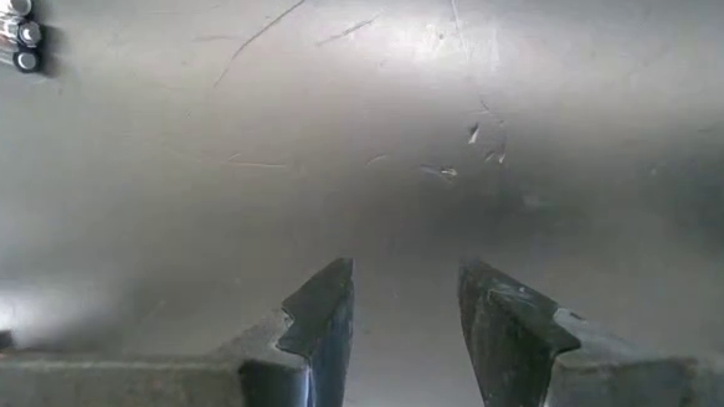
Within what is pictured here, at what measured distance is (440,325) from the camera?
0.181 m

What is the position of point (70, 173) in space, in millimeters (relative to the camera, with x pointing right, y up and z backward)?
(-169, 18, -231)

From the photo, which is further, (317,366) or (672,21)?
(672,21)

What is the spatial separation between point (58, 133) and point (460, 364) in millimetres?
251

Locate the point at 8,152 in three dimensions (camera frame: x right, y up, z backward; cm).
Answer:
(-21.6, 3.1, -24.3)

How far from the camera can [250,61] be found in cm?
19.0

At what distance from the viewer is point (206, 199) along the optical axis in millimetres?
207

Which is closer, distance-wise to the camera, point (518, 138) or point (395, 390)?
point (518, 138)

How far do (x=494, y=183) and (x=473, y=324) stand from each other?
0.088 metres

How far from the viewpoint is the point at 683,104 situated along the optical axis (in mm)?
145

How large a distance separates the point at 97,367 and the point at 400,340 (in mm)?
165

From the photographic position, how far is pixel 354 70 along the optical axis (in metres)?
0.177

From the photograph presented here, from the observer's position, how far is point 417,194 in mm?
176

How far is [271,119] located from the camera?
19.1 centimetres

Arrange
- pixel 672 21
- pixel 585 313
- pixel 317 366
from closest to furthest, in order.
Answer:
pixel 317 366
pixel 672 21
pixel 585 313

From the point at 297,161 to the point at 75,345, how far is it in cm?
19.4

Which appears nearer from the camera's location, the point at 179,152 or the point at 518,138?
the point at 518,138

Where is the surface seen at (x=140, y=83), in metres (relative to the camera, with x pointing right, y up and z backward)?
(-0.115, 0.062, -0.209)

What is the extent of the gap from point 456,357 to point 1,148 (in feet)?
0.949

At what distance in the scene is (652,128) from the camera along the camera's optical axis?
0.148 m

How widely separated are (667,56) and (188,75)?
0.205 meters

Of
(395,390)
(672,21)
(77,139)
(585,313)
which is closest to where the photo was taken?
(672,21)

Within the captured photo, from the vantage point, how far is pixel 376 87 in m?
0.175
